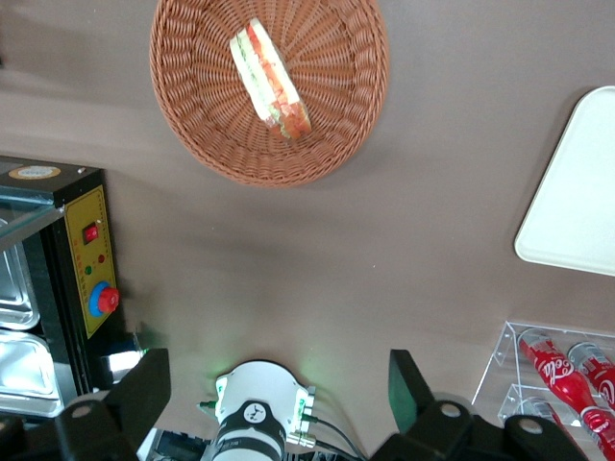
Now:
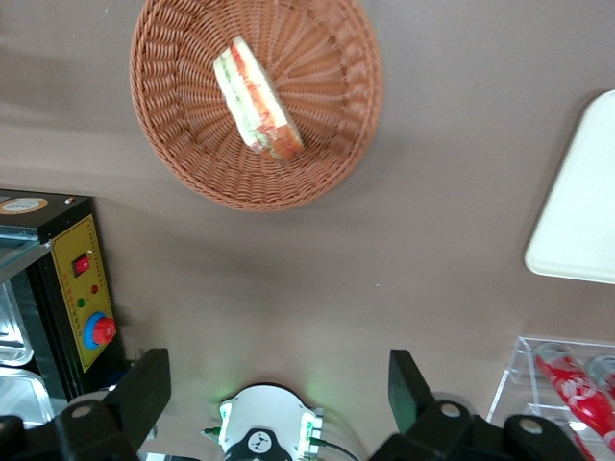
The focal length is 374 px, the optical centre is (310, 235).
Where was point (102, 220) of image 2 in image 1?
[111, 192]
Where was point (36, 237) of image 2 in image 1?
[51, 201]
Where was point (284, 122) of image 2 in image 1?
[297, 99]
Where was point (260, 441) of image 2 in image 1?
[256, 412]
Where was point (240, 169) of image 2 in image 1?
[249, 147]
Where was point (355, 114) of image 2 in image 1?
[361, 98]
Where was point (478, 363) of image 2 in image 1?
[466, 346]
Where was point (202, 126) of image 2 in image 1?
[214, 103]
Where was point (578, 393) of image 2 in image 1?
[558, 373]
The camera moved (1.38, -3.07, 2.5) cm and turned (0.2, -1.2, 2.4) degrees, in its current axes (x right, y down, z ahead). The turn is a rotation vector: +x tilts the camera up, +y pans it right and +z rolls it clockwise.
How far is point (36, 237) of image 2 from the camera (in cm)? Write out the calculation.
In image 1: (51, 201)
Lens distortion: small
Corrected for the turn = (51, 201) rotated by (-0.2, 1.2, -2.4) degrees = (61, 213)
Disparity in x = 61 - 36 = 25 px
Pixels from centre = 61 - 310 = -249 px
Depth = (focal length * move right - pixels from centre * move ahead) / disparity = (374 * 1.38 - (-249) * 2.5) / 25 = (516.12 - (-622.5)) / 25 = 1138.62 / 25 = 45.5 cm
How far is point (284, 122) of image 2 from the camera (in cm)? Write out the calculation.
In image 1: (297, 99)
Lens distortion: small
Corrected for the turn = (297, 99) rotated by (-0.2, 1.2, -2.4) degrees = (299, 101)
Disparity in y = 101 - 122 = -21 px
Pixels from centre = 101 - 235 = -134 px
Depth = (focal length * move down - pixels from centre * move ahead) / disparity = (374 * (-3.07) - (-134) * 2.5) / (-21) = (-1148.18 - (-335)) / (-21) = -813.18 / (-21) = 38.7 cm
